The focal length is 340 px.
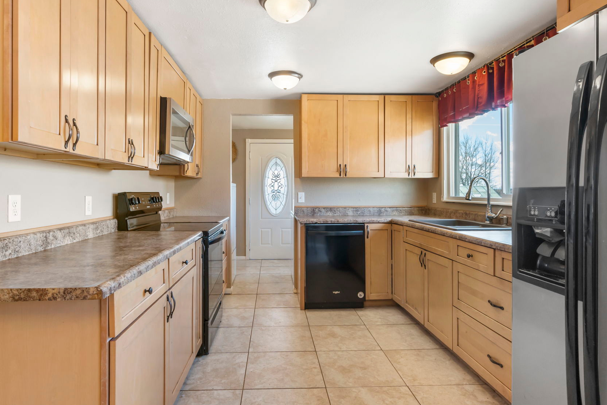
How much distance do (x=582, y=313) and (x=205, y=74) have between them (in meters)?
3.13

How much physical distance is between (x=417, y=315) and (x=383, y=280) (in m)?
0.58

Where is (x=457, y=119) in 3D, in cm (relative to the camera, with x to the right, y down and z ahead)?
(148, -80, 338)

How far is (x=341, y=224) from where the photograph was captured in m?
3.39

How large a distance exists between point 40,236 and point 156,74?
133 centimetres

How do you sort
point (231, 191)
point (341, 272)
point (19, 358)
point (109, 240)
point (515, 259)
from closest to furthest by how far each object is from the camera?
point (19, 358), point (515, 259), point (109, 240), point (341, 272), point (231, 191)

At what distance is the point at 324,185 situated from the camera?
4067mm

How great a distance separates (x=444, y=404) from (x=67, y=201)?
7.67 feet

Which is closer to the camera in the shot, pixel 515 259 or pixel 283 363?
pixel 515 259

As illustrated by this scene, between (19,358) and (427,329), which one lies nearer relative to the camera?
(19,358)

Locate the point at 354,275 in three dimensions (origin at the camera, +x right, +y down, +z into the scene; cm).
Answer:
(50, 73, 341)

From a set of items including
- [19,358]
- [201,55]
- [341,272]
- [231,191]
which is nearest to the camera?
[19,358]

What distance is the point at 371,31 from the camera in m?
2.36

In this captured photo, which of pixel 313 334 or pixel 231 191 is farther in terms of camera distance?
pixel 231 191

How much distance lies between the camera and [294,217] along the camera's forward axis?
4.03 metres

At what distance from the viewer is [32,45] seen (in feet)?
3.67

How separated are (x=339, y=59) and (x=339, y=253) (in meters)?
1.76

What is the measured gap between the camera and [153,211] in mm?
2850

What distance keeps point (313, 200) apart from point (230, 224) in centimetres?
103

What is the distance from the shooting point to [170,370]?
1.62m

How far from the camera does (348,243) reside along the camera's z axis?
3.40 meters

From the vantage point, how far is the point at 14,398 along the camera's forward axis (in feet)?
3.07

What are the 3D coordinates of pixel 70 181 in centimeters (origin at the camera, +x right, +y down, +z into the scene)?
(-130, -12, 188)
